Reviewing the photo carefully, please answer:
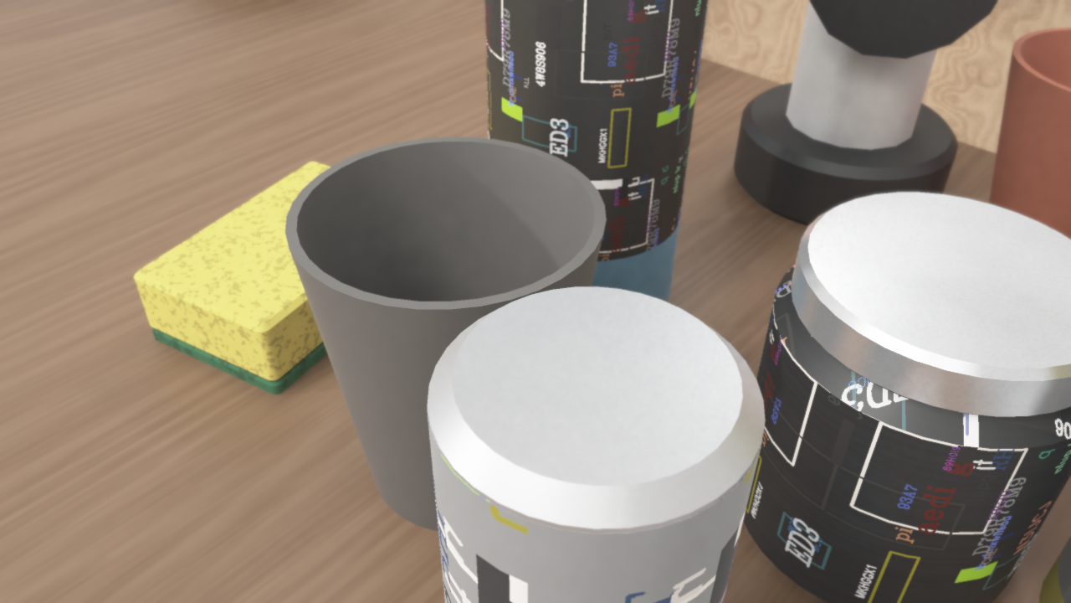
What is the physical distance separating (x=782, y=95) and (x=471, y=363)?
35.8 cm

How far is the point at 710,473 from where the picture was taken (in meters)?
0.123

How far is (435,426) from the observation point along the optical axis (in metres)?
0.132

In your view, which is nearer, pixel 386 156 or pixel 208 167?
pixel 386 156

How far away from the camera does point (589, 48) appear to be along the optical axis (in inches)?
10.75

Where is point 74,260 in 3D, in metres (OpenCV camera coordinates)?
(-0.204, -0.018, 0.389)

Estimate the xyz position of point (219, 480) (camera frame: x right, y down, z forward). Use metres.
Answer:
(-0.105, 0.059, 0.291)

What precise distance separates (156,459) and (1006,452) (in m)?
0.257

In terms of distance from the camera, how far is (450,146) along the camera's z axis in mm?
270

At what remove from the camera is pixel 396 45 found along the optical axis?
0.586 m

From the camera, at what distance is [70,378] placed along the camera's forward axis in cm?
32.9

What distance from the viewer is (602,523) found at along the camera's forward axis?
0.119 m

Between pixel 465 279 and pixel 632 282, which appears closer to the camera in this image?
pixel 465 279

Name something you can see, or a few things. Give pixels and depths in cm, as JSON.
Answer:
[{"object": "cup", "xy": [429, 251], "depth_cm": 28.6}]

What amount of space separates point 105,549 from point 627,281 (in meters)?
0.197

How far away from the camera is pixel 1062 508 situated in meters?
0.285

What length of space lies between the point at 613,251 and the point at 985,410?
0.149 m
